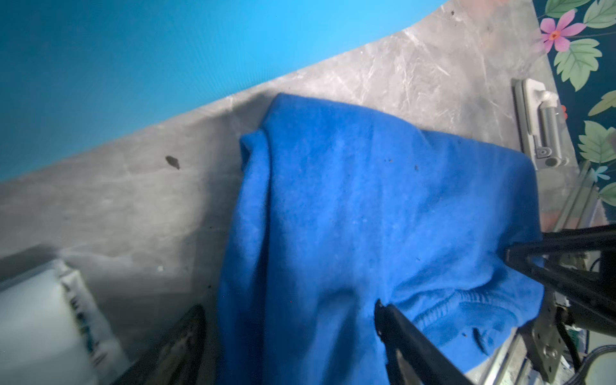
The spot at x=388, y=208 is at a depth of 123 mm.
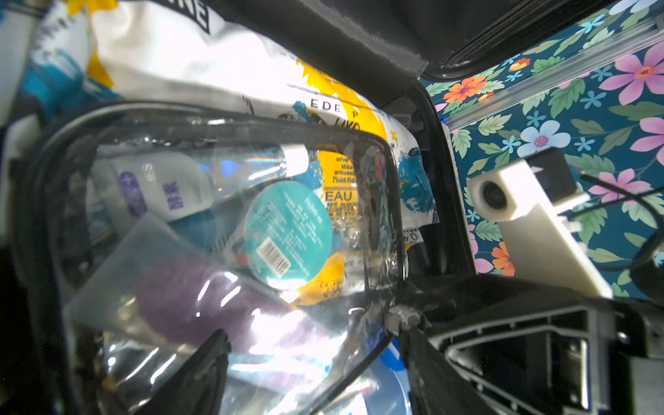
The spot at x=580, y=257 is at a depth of 127 mm.
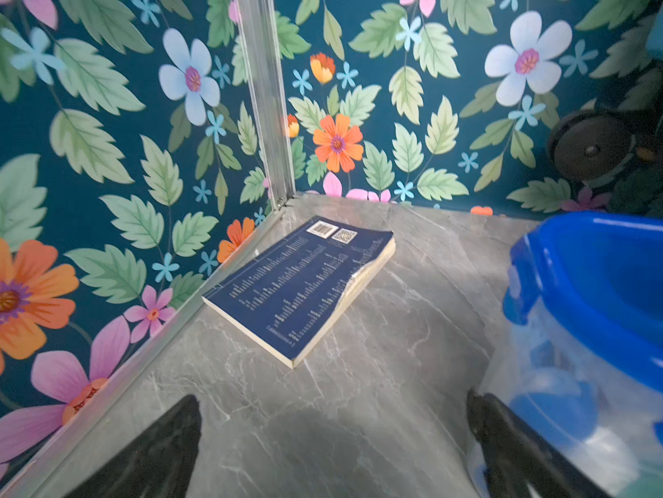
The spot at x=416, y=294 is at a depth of 288 mm.
